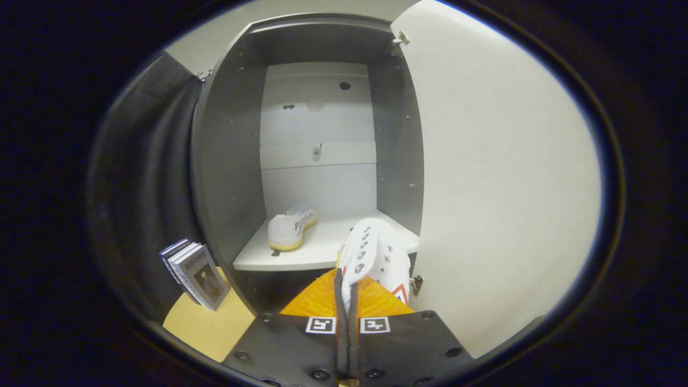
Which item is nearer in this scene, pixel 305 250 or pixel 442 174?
pixel 442 174

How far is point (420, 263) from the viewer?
0.302 metres

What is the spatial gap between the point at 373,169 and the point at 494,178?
1.323ft

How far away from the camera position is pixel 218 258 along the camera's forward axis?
0.632 ft

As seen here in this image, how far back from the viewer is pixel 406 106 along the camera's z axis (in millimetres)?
307

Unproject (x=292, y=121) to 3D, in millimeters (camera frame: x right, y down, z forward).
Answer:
(-165, -268, 452)

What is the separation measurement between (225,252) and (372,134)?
51.4 cm

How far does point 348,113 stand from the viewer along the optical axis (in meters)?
0.481

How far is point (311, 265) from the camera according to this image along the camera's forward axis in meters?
0.247

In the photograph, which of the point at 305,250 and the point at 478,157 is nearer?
the point at 478,157

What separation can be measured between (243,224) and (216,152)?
0.170 metres

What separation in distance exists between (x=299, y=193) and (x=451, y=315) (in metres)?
0.511

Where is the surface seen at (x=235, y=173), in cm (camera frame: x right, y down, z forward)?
(-21.6, -5.8, 28.4)

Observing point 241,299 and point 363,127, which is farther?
point 363,127

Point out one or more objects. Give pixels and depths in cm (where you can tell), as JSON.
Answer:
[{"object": "back panel", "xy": [317, 134], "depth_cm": 47.7}, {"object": "shelf", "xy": [317, 252], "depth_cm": 28.1}, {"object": "white shoe", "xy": [373, 258]}]

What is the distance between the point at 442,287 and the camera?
0.235 m

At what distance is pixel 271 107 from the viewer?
42.6cm

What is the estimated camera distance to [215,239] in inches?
7.40
